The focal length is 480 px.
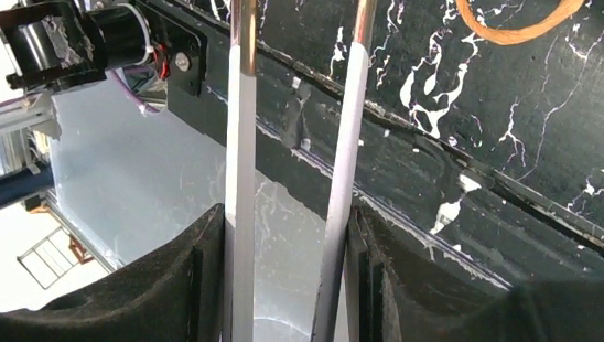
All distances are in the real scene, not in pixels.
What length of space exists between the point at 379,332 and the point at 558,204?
26.6 cm

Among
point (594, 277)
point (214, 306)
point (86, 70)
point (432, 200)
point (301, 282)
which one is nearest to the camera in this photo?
point (214, 306)

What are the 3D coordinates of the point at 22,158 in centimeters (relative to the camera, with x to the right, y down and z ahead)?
(-53.9, -2.5, 93.1)

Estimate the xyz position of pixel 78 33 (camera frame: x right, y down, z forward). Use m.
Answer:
(-0.202, -0.125, 0.433)

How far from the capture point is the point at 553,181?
0.969 ft

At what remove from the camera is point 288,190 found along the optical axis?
0.468 m

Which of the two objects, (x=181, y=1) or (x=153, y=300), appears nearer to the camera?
(x=153, y=300)

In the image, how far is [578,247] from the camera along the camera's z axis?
302 millimetres

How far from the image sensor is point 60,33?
416 millimetres

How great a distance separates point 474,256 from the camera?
0.356 meters

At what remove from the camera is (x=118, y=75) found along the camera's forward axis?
1.940 ft

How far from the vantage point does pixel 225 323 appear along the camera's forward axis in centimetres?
11.9

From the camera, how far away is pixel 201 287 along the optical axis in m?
0.097

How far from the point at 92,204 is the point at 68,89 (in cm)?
44.5

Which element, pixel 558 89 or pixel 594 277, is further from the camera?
pixel 594 277

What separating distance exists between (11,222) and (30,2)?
2549 millimetres

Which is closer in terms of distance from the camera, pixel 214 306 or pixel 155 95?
pixel 214 306

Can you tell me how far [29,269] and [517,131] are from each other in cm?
278.2

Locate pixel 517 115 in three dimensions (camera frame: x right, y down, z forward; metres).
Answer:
(0.135, -0.035, 0.295)

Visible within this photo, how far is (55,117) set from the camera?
0.795 m

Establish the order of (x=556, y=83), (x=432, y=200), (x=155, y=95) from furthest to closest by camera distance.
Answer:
(x=155, y=95) > (x=432, y=200) > (x=556, y=83)

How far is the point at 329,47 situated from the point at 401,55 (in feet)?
0.211

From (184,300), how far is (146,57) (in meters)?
0.472
